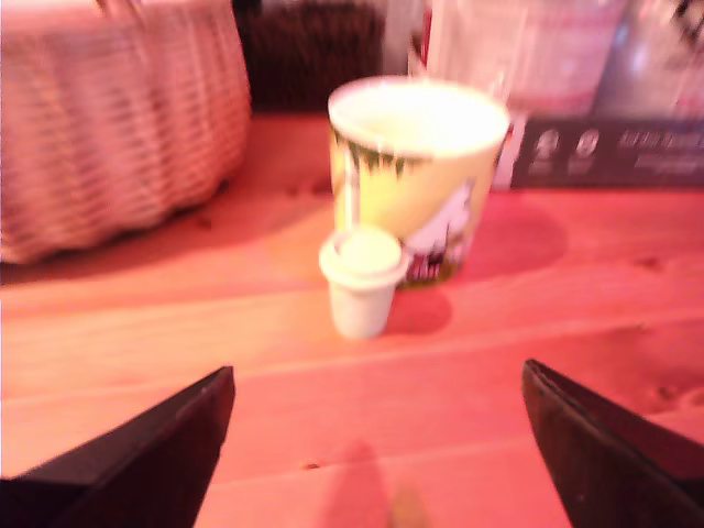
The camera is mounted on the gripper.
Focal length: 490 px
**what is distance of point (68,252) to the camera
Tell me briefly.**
Point (68,252) lies at roughly 26.3 cm from the camera.

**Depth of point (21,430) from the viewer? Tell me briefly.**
The range from the camera to point (21,430) is 17.9 cm.

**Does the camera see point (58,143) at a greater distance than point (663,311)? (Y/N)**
N

